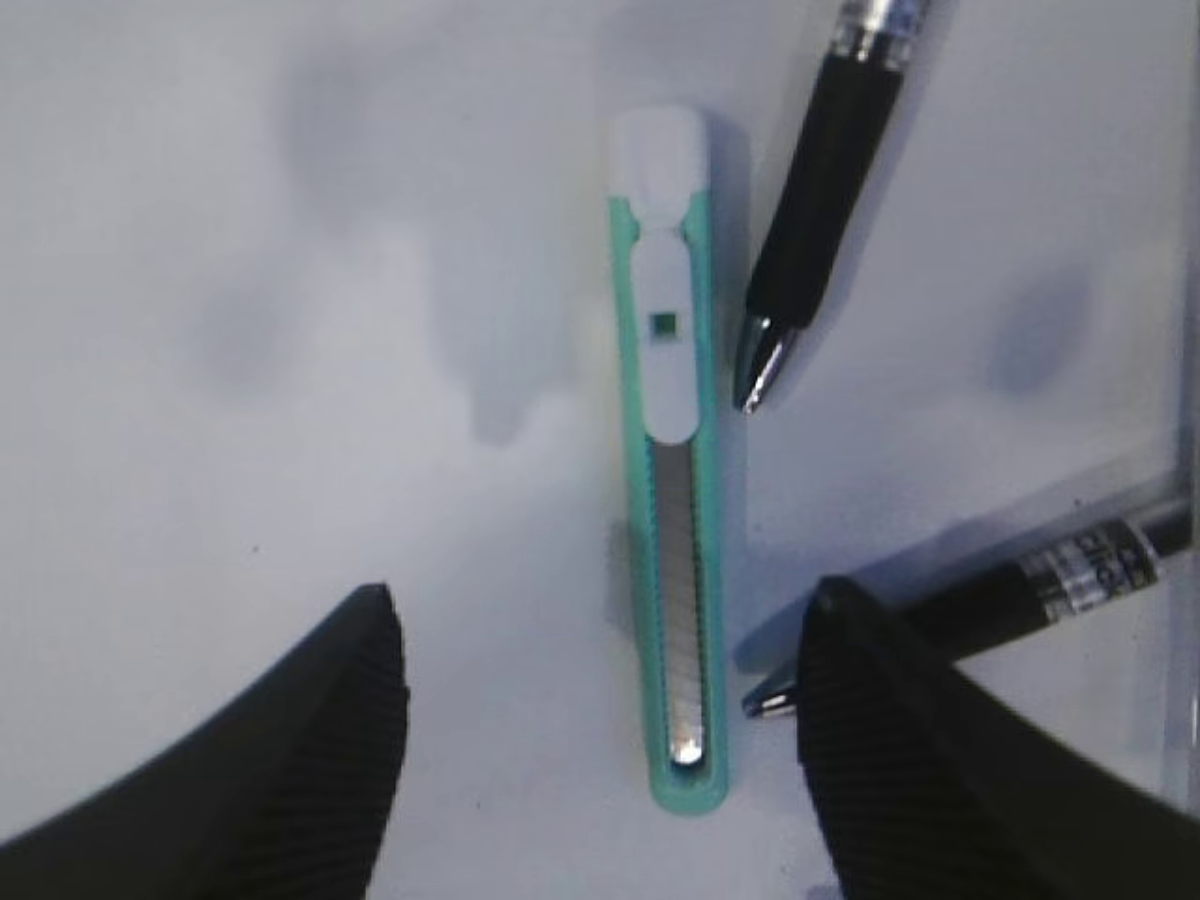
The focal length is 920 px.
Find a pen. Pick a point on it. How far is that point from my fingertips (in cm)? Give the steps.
Where the fingertips would meet: at (595, 608), depth ≈ 12.1 cm
Pen: at (865, 64), depth ≈ 13.2 cm
Forward = object depth - fingertip depth = 13.2 - 12.1 = 1.1 cm
Right of the fingertips ≈ 3.8 cm
Down from the fingertips ≈ -7.5 cm
Distance = √(forward² + right² + down²) = √(1.1² + 3.8² + (-7.5)²) = 8.5 cm
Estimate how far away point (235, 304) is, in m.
0.156
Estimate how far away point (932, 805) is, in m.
0.078
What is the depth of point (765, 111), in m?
0.141
